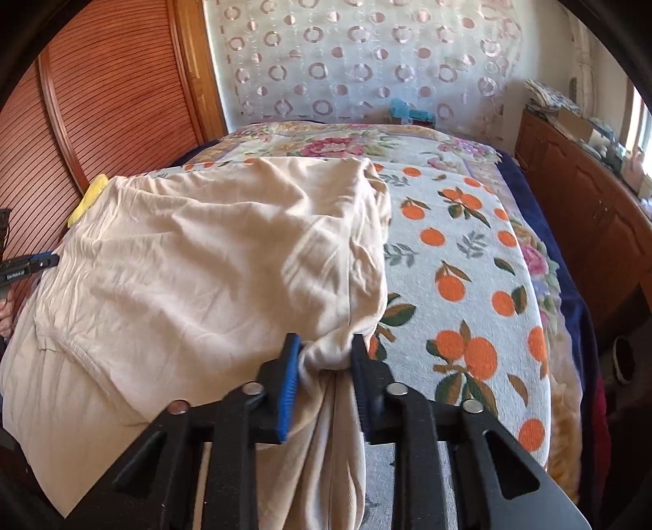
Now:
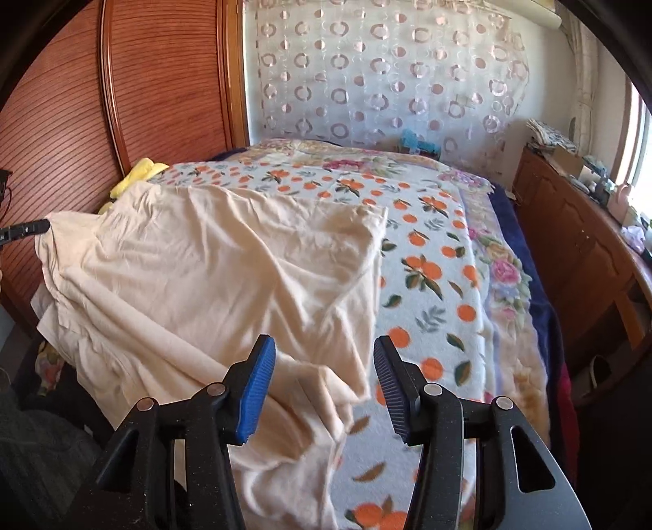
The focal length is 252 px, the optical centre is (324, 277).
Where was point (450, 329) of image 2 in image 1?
hidden
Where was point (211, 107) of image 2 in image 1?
[173, 102]
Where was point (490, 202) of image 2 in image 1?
[500, 173]
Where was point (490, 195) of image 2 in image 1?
[498, 164]
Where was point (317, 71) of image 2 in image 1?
[290, 47]
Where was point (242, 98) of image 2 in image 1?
[214, 87]
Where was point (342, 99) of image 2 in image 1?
[321, 73]
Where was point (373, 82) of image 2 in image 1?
[352, 52]
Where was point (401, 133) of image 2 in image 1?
[389, 103]
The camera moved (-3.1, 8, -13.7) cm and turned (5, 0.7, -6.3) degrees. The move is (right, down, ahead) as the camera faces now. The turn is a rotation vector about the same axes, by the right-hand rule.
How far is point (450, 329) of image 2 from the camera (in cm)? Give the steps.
In image 1: hidden, so can't triangulate
Estimated depth ≈ 21.5 cm
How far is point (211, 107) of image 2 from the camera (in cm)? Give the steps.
In image 1: (173, 102)
Lens distortion: too large to triangulate
Estimated depth ≈ 101.1 cm
